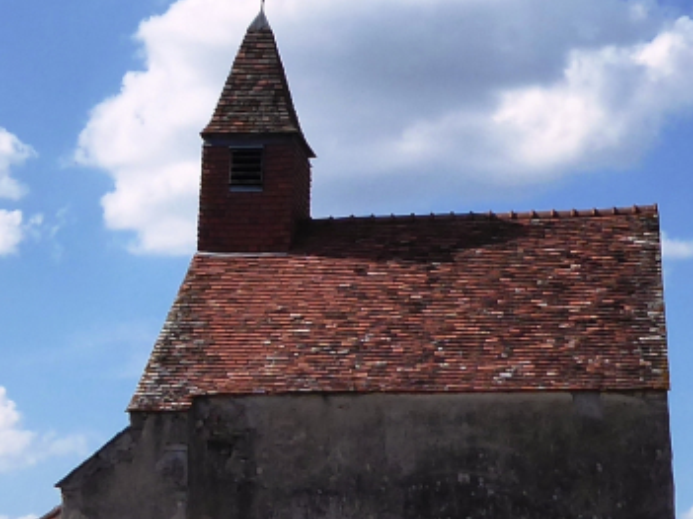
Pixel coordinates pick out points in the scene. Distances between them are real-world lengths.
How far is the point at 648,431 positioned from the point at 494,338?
2676 millimetres

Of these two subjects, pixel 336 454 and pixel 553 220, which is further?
pixel 553 220

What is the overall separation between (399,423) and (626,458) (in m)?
3.19

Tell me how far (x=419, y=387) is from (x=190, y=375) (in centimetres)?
350

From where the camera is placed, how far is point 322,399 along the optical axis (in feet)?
68.3

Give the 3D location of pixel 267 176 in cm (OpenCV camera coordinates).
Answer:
(-135, -141, 2482)

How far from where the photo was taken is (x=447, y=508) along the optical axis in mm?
20182

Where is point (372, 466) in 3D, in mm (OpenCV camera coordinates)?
(365, 2936, 20439)

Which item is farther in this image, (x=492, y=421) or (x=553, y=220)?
(x=553, y=220)

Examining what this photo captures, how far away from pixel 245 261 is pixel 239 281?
2.28ft

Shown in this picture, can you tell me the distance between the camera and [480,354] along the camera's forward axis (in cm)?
2104

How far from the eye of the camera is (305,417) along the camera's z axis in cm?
2080

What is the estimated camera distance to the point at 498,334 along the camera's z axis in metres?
21.5

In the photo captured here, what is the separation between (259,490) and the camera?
20.6m

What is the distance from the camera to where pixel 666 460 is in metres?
19.9

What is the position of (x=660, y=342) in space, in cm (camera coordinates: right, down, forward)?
(451, 120, 2093)

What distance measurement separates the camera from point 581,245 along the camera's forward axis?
77.0ft

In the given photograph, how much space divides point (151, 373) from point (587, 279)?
687 cm

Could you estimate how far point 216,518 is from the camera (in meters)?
20.6

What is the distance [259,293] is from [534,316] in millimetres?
4437
